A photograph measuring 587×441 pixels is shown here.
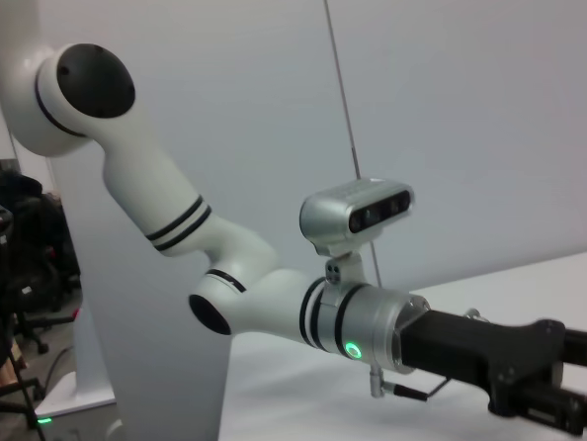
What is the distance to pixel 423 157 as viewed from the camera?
898 millimetres

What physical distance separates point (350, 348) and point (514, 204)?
51.1 cm

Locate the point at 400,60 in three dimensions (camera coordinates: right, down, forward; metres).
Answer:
(0.155, -0.231, 0.866)

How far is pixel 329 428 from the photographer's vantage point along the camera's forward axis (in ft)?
1.973

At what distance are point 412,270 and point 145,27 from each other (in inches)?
20.93

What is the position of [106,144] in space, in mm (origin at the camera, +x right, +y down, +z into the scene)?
(-171, -69, 553)

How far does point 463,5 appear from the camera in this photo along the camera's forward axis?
84.8 centimetres

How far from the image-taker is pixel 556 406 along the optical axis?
0.406 meters

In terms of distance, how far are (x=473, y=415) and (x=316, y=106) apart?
1.599 feet

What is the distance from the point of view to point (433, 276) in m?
0.936

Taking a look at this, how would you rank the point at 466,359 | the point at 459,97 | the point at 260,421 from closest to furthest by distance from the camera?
the point at 466,359, the point at 260,421, the point at 459,97

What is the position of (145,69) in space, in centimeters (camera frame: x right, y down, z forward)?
(-20.9, -21.3, 85.6)

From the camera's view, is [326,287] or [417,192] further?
[417,192]

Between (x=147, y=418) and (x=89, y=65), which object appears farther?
(x=147, y=418)

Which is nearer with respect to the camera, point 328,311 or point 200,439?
point 328,311

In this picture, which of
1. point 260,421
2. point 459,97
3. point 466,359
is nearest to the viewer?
point 466,359

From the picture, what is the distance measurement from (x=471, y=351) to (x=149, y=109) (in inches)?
23.57

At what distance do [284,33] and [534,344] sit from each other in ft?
1.899

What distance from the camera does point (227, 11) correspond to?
2.771 ft

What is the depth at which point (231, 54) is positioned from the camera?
85.7cm

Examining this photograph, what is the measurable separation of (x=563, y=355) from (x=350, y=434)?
0.750ft

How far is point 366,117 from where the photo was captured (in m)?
0.882

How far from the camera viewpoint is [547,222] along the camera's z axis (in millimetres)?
926
